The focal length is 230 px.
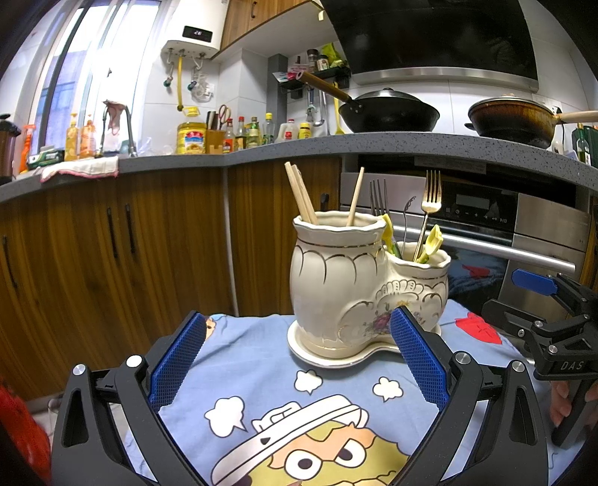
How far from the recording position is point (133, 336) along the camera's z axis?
589 mm

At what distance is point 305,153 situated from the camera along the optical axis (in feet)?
1.69

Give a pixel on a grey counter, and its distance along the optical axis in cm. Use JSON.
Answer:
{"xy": [299, 150], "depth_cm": 52.2}

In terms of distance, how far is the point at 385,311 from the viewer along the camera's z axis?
0.638ft

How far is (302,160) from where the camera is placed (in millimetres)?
559

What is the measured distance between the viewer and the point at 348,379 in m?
0.20

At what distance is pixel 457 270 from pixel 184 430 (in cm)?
58.2

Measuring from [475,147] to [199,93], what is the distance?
4.610ft

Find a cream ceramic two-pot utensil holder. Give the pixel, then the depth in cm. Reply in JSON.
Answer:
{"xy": [351, 284], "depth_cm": 17.6}

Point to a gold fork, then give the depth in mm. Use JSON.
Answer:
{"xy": [430, 202], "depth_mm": 261}

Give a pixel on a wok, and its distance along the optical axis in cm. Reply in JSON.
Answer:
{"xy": [389, 112], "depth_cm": 54.8}

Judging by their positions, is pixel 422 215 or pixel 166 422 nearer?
pixel 166 422

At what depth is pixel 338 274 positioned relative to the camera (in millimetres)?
176

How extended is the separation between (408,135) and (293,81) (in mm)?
967

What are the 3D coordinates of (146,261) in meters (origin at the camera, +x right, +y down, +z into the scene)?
(-0.483, 0.047, 0.612)

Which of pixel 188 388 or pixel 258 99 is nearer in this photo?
pixel 188 388

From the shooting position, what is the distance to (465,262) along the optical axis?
49.0 cm

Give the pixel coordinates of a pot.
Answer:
(516, 120)

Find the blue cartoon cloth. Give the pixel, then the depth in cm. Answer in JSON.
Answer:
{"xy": [299, 393], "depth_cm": 18.6}

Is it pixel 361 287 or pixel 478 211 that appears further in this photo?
pixel 478 211

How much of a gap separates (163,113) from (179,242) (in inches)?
32.81

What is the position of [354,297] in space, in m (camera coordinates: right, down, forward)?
(0.044, 0.041, 0.178)

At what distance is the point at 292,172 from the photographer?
221 mm
